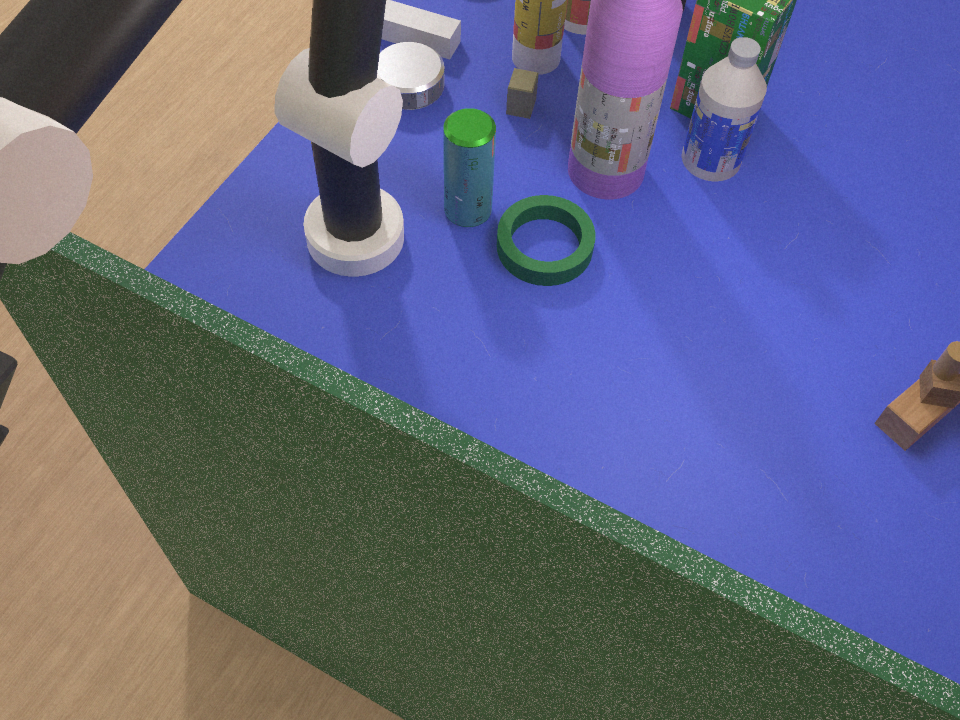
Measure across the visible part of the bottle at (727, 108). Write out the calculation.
Actual size ≈ 6.6 cm
Edge pixels: (697, 99), (756, 118)
Size in pixels = √((756 - 697)² + (118 - 99)²) = 62 px
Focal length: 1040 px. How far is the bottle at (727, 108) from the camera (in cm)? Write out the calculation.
Depth = focal length · actual size / size in pixels = 1040 · 6.6 / 62 = 110.7 cm
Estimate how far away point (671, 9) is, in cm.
97.4
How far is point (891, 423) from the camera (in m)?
1.009
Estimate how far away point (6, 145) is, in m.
0.518
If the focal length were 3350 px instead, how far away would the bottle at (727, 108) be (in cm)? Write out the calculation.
Depth = focal length · actual size / size in pixels = 3350 · 6.6 / 62 = 356.6 cm
